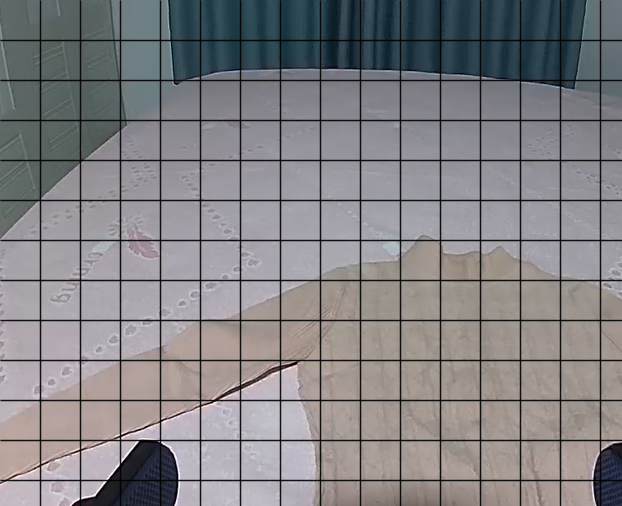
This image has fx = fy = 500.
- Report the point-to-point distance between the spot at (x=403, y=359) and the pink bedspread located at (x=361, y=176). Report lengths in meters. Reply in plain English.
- It's about 0.47 m.
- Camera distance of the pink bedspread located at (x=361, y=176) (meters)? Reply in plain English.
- It's about 0.91 m away.
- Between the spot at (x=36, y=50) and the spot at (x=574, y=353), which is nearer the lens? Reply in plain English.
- The spot at (x=574, y=353) is nearer the lens.
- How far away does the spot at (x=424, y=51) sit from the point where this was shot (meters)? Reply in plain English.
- 2.11 m.
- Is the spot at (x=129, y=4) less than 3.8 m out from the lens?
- Yes.
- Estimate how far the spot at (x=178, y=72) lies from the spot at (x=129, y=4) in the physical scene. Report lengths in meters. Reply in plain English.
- Around 0.50 m, point to point.
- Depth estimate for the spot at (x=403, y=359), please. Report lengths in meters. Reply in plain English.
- Roughly 0.52 m.
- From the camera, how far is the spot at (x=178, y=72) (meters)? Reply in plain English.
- Maybe 2.37 m.
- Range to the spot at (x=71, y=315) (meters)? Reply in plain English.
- Looks like 0.62 m.
